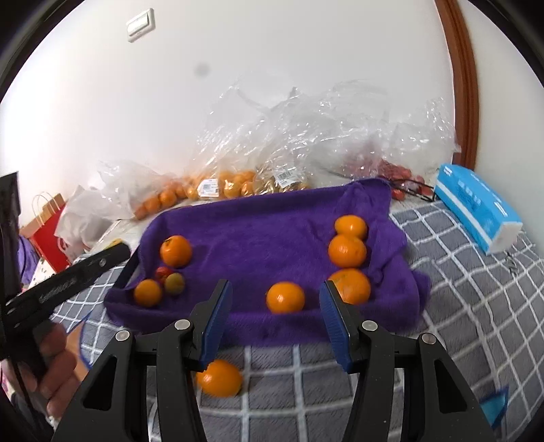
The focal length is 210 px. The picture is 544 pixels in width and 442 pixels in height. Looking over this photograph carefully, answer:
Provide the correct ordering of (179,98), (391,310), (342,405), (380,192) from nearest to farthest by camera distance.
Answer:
(342,405) → (391,310) → (380,192) → (179,98)

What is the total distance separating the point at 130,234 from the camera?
0.366 metres

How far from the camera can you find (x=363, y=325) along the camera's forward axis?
7.4 centimetres

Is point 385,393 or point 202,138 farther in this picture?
point 202,138

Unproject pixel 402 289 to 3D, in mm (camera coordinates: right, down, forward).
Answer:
(106, 48, 148)

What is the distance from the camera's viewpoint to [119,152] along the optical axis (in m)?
0.446

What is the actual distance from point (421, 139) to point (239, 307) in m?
0.444

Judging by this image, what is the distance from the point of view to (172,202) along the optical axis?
43.5cm

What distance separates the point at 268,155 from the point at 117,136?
0.451 meters

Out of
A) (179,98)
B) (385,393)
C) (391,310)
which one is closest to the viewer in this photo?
(385,393)

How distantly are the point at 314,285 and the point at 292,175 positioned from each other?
0.709ft

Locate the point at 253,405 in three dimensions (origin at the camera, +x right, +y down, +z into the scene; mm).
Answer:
(-18, 133, 119)

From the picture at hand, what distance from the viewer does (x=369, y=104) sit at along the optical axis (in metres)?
0.228

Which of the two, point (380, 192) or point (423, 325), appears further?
point (380, 192)

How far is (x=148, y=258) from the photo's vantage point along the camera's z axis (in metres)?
0.256

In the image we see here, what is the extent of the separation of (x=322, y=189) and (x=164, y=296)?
26.0cm

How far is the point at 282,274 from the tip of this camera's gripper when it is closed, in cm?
9.5

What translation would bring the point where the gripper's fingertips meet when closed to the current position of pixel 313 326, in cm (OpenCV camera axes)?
(2.8, 3.7, 1.8)

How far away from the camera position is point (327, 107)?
224 millimetres

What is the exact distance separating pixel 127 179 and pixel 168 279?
249mm

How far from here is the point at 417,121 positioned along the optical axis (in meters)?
0.318

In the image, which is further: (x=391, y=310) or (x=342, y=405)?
(x=391, y=310)

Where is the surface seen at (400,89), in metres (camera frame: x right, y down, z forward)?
(0.286, -0.328, 0.335)

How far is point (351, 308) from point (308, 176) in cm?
29.5

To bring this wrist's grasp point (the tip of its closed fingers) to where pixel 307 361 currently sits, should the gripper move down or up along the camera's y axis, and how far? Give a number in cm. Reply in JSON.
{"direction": "down", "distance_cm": 6.9}

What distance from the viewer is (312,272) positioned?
0.218 meters

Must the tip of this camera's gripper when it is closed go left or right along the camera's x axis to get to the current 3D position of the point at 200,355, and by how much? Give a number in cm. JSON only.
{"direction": "left", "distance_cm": 2.8}
